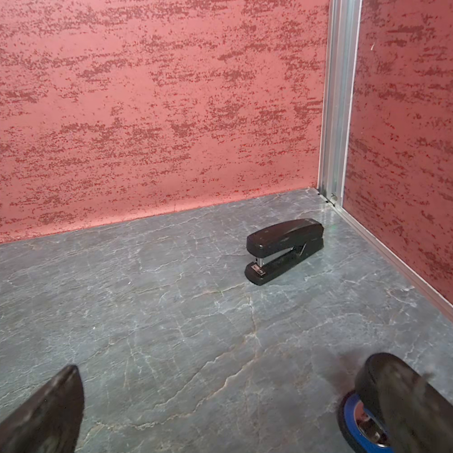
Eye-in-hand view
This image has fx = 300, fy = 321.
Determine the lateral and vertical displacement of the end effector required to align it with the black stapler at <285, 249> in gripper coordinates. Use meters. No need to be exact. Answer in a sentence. Aligning the claw with the black stapler at <285, 249> in the end effector's frame takes 0.06 m right and 0.10 m down.
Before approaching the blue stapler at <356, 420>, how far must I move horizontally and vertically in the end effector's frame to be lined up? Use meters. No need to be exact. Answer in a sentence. To line the gripper up with the blue stapler at <356, 420> in its own frame, it should move 0.09 m right and 0.12 m down.
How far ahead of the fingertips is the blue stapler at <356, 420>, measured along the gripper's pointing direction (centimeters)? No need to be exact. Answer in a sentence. The forward distance from the fingertips along the gripper's axis to the blue stapler at <356, 420> is 6 cm.
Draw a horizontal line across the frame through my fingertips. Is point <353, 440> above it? No.
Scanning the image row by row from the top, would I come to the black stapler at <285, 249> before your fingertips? Yes.
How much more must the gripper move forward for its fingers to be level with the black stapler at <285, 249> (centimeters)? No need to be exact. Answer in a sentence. Projected onto the approach axis, the distance from the fingertips to the black stapler at <285, 249> comes to 23 cm.
